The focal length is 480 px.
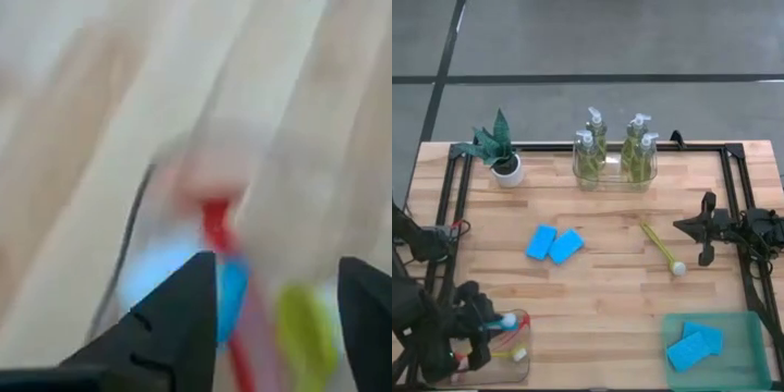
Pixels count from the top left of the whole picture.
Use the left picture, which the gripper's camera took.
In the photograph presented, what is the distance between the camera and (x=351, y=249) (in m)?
0.287

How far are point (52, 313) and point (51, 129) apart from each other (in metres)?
0.100

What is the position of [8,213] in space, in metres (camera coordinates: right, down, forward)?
(-0.098, 0.009, 0.262)

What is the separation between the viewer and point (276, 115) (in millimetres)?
301

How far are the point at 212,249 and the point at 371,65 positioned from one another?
17.3cm

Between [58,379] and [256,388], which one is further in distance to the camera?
[256,388]

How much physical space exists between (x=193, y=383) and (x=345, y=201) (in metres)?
0.239

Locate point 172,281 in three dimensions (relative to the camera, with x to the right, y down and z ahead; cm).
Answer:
(-0.4, 1.6, 8.9)

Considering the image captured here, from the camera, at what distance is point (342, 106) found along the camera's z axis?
12.24 inches

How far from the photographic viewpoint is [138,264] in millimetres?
266

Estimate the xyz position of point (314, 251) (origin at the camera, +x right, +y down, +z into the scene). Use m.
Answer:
(0.071, 0.034, 0.282)

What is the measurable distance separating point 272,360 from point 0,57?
0.755 ft

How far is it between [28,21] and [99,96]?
6.2 centimetres

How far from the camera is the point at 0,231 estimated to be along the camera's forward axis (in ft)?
0.850

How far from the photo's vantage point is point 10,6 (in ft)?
0.956

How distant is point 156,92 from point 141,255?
98 millimetres

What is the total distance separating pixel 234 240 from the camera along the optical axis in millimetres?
277

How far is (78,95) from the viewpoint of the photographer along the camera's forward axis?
28.4cm

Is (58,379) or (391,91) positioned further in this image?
(391,91)

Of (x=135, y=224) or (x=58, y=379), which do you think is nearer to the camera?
(x=58, y=379)

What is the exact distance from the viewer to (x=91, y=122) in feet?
0.923
